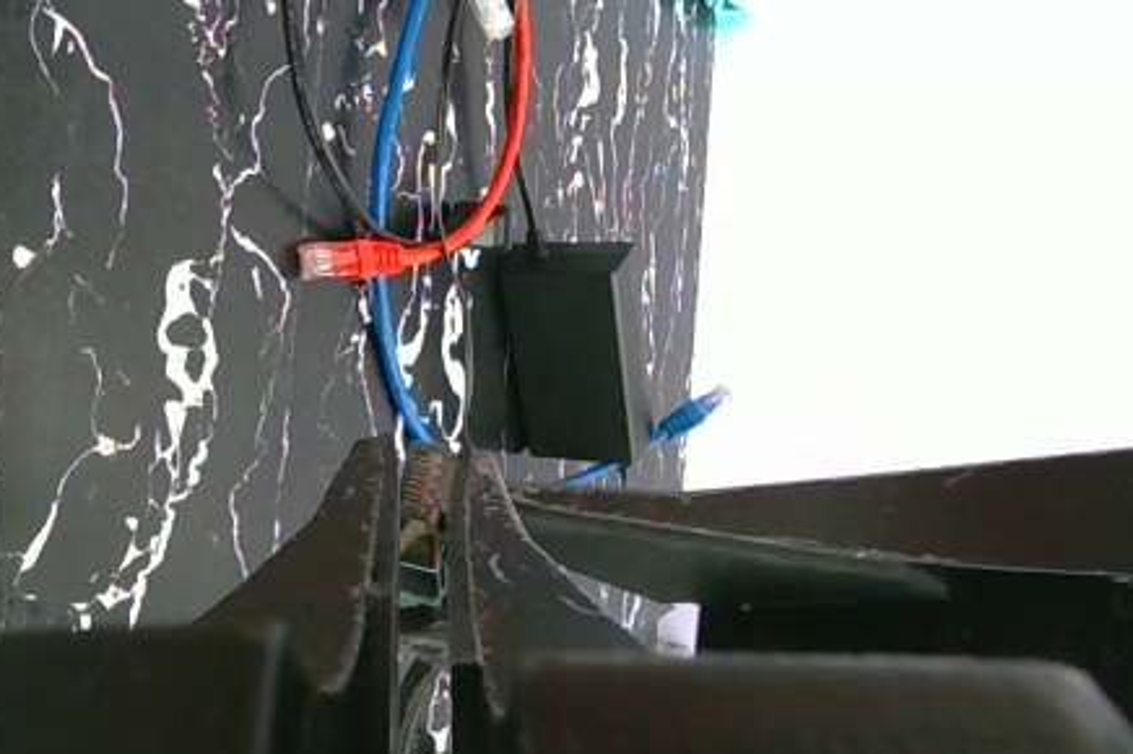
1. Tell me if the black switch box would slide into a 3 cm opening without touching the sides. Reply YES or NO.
NO.
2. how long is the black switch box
11.2 cm.
